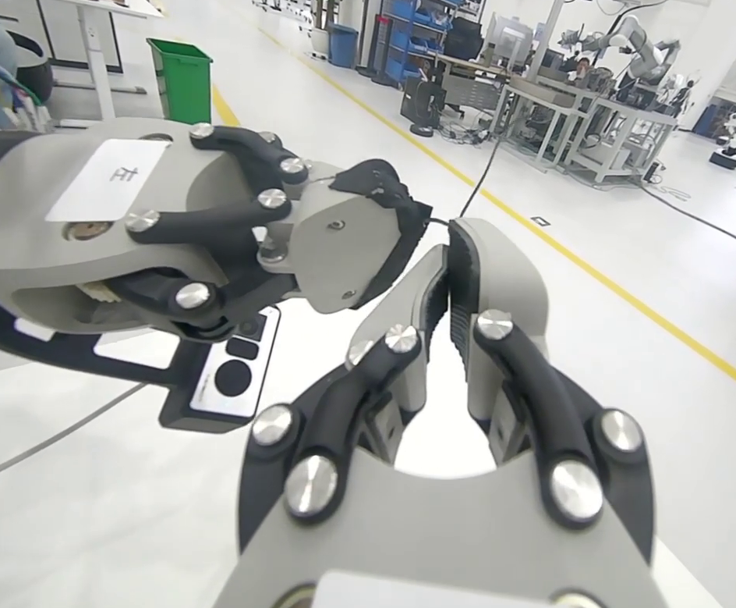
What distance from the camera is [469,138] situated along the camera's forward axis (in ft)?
11.132

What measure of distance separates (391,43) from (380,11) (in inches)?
17.45

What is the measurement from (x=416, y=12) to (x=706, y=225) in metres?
4.326

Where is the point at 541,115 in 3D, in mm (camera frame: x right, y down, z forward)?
(1989, -2181, 3396)

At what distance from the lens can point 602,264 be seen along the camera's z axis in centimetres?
192.2

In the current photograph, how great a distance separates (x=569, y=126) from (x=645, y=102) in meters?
0.766

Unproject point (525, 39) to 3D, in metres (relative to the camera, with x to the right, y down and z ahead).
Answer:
(1.716, -2.951, 3.154)

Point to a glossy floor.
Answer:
(618,403)

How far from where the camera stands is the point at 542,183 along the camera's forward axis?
2806 mm

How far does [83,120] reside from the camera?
83.99 inches

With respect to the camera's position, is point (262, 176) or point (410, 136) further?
point (410, 136)

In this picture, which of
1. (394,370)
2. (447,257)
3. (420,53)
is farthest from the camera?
(420,53)

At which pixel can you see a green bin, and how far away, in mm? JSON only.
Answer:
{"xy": [177, 78], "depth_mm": 2035}

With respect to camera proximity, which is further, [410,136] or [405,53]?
[405,53]

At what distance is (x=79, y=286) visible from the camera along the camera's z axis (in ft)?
0.413

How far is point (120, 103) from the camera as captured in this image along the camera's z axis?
2.379m

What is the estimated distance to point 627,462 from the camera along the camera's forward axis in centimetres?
6.0

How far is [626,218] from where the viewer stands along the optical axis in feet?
8.228

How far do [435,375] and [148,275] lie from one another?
13.66 inches
